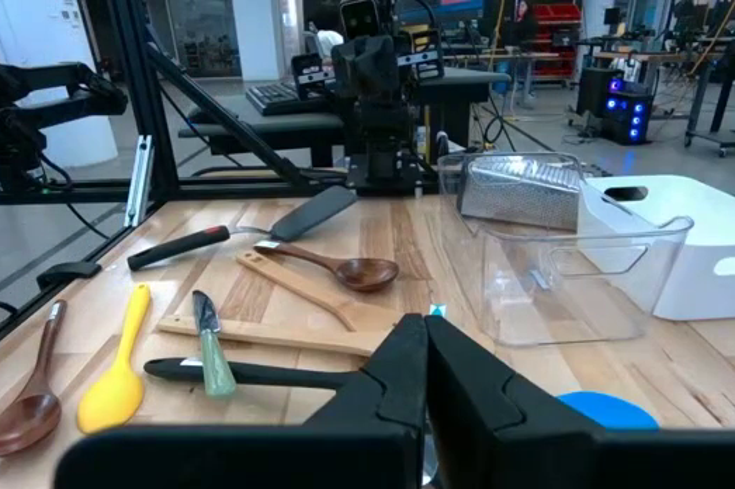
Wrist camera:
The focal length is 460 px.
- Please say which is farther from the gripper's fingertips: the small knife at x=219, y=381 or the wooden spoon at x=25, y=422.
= wooden spoon
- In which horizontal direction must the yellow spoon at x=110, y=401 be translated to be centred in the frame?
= right
